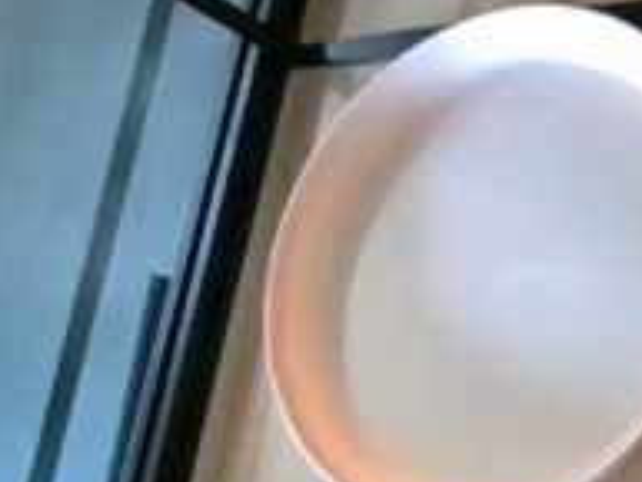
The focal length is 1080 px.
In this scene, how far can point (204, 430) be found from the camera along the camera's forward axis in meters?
0.459

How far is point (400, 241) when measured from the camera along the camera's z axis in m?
0.422

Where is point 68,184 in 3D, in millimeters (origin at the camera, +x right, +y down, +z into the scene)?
(-496, -105, 2228)

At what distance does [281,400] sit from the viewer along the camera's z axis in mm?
405

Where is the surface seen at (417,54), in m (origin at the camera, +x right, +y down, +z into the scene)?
(0.037, -0.069, 0.418)

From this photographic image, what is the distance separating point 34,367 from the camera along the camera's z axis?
2108 millimetres

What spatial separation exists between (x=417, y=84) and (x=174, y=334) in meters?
0.147

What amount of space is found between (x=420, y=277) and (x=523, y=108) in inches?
2.88

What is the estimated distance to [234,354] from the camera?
461 mm

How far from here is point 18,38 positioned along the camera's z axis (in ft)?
8.325

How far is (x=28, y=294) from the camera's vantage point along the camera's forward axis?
2.201 m

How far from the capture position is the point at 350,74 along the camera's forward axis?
47.3 cm

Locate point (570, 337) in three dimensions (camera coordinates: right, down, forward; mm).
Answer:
(85, 33, 358)

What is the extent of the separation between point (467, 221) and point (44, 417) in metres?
1.768

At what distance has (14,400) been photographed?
211.6 cm

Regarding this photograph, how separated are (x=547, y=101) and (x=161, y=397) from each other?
0.201m

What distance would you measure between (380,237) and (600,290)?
0.103 metres

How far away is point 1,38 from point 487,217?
236.0 cm
